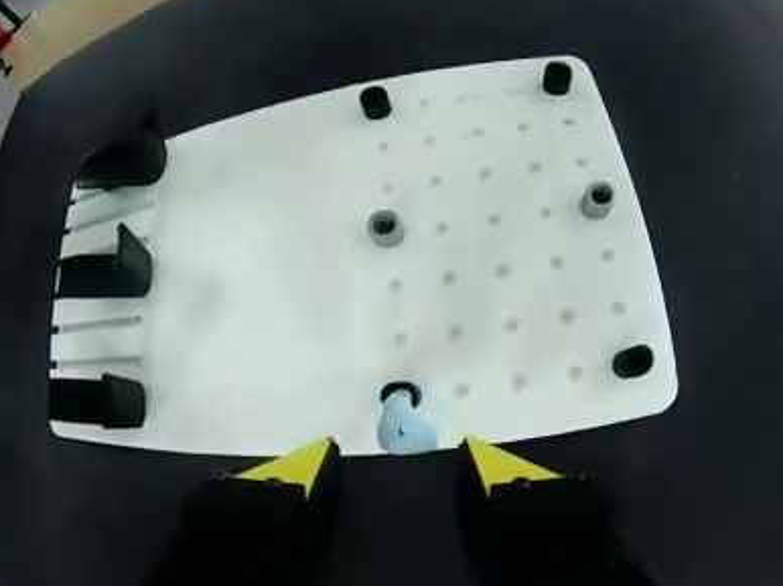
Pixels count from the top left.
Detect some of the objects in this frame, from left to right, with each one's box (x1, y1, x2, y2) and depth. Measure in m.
- black plastic bracket: [49, 375, 146, 430]; 0.126 m
- white perforated board: [55, 57, 678, 456]; 0.156 m
- black plastic bracket: [57, 223, 154, 298]; 0.148 m
- black plastic bracket: [75, 124, 166, 191]; 0.167 m
- light blue plastic piece: [377, 389, 438, 454]; 0.113 m

